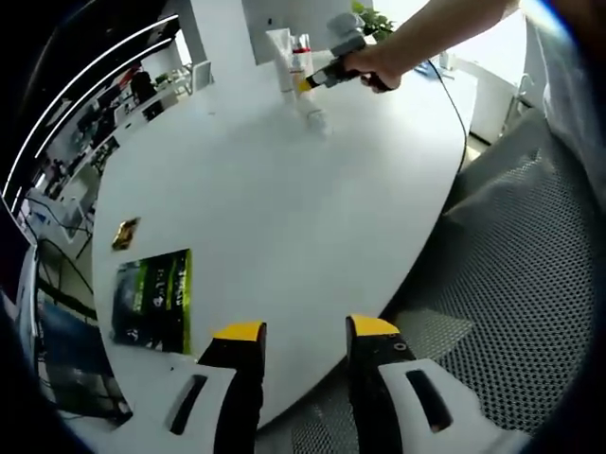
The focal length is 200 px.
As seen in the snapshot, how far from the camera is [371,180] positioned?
22.7 centimetres

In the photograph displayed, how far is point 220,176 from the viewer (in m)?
0.267

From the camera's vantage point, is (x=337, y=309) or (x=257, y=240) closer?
(x=337, y=309)

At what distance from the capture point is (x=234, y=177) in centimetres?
26.1

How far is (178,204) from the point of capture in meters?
0.248

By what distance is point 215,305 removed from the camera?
163mm

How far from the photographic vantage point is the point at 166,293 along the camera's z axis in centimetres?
17.1

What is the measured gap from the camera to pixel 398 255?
6.73 inches

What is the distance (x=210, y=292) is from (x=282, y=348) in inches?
3.41

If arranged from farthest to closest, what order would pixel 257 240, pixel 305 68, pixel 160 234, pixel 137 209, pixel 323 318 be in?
pixel 305 68 → pixel 137 209 → pixel 160 234 → pixel 257 240 → pixel 323 318

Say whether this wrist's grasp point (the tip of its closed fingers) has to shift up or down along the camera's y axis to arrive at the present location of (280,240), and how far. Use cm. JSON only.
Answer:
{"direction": "up", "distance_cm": 3.7}

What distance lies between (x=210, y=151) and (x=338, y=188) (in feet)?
0.815

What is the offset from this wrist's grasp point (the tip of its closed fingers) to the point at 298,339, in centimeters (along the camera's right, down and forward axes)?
(-0.4, 3.8, 1.7)

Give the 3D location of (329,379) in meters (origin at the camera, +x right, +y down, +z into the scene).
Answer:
(0.018, 0.117, 0.120)

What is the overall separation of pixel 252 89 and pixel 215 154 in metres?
0.402

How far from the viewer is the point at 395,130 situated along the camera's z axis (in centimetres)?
29.0

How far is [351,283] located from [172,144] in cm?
50.0

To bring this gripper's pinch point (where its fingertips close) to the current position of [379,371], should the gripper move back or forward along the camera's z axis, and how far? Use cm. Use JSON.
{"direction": "back", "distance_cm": 6.7}

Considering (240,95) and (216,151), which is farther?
(240,95)

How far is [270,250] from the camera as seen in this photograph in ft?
0.624

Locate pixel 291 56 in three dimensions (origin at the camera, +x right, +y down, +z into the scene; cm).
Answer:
(-3.3, -35.9, 30.8)

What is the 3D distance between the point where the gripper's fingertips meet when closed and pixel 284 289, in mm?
46

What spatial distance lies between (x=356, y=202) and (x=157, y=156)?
468 mm

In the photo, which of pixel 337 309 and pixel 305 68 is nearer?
pixel 337 309

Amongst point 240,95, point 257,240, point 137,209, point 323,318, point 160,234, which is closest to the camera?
point 323,318

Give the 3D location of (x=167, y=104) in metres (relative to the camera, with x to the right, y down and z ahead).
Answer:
(-2.829, -2.483, 2.754)

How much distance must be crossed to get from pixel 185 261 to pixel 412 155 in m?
0.325
